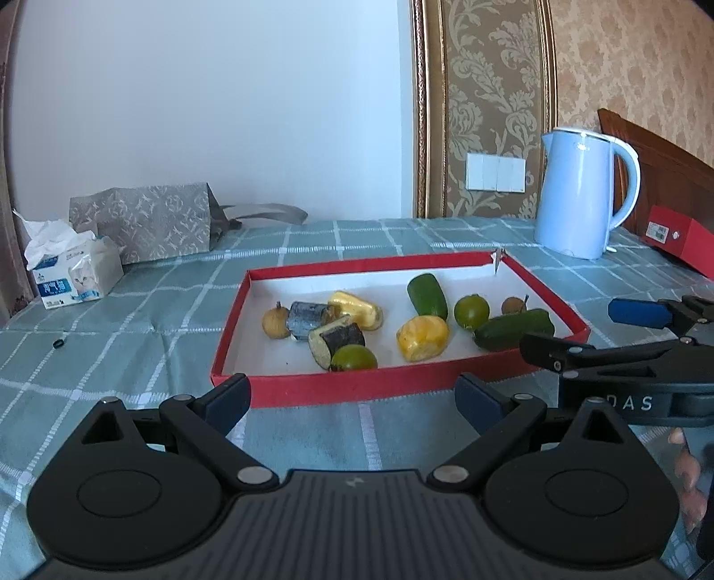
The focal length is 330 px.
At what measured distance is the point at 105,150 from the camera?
0.649 meters

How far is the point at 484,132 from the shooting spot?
686 mm

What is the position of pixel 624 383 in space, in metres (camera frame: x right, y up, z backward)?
(0.106, -0.034, -0.096)

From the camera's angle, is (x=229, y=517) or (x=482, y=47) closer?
(x=229, y=517)

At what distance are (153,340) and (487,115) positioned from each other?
0.804 metres

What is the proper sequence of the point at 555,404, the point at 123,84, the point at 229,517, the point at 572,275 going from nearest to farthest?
the point at 229,517, the point at 555,404, the point at 572,275, the point at 123,84

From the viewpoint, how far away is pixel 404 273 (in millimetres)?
394

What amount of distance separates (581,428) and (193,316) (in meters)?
0.365

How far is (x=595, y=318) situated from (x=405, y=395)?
268 mm

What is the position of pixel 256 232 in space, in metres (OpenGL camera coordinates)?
(-0.187, 0.124, -0.616)

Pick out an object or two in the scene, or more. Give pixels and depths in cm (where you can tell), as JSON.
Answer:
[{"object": "shallow red box", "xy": [339, 384], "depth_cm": 22.0}, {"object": "red carton", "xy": [678, 237]}, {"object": "light blue kettle", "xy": [580, 196], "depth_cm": 47.0}, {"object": "tissue box", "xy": [76, 272], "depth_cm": 35.3}, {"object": "grey patterned bag", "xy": [147, 225], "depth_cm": 47.8}, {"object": "small black ring", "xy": [58, 344]}]

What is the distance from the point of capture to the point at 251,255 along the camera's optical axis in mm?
505

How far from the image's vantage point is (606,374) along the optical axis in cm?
10.7

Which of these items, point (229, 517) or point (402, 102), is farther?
point (402, 102)

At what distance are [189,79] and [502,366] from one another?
34.26 inches

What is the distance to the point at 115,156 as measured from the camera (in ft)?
2.174

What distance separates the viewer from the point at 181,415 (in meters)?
0.080

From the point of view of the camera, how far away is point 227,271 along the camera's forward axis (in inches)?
17.92
